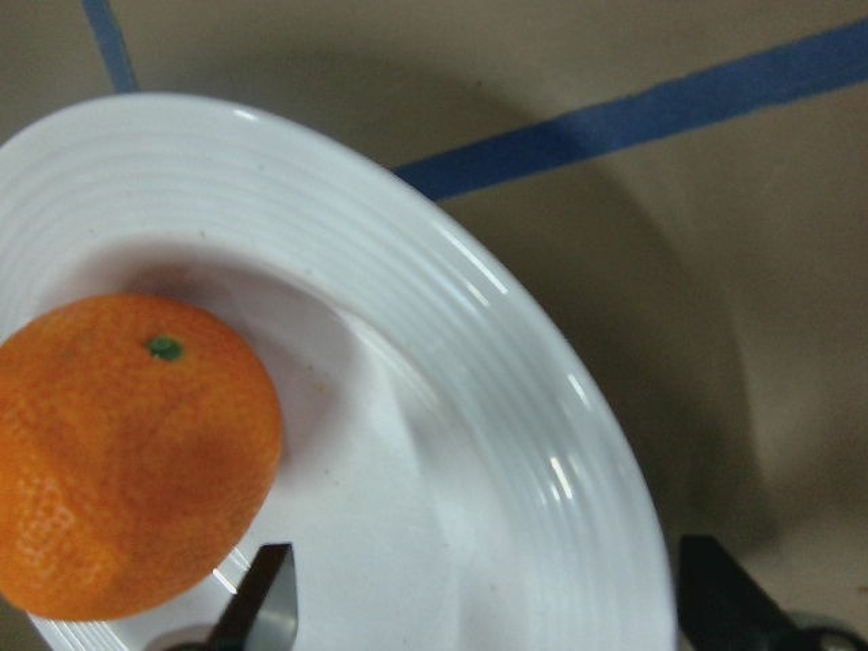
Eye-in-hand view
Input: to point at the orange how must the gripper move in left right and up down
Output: 2.8 in left and 1.4 in up should do it.
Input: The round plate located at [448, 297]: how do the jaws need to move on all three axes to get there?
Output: Should be 0.4 in left, 2.6 in up and 1.4 in back.
